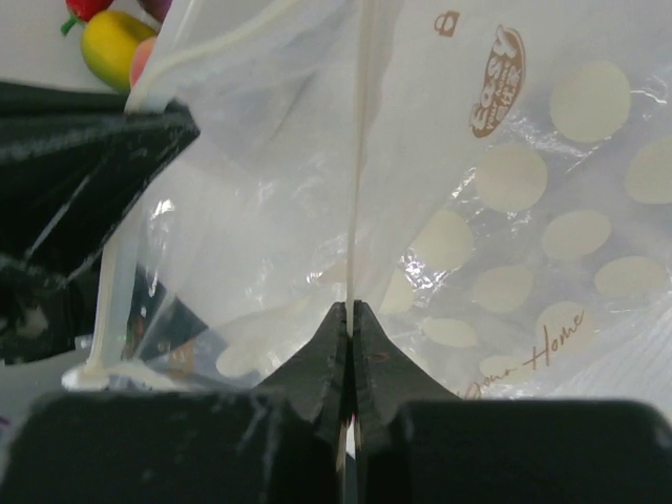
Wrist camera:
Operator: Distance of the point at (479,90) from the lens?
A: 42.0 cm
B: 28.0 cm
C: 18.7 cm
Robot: B
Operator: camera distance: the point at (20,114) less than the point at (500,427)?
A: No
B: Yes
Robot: A
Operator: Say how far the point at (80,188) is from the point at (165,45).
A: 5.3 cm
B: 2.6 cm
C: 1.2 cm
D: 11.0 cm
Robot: D
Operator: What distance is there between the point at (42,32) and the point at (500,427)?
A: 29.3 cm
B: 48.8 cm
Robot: B
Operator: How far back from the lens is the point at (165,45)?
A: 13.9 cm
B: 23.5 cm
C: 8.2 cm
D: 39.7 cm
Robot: B
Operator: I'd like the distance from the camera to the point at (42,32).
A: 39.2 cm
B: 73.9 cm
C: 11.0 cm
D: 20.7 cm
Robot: A
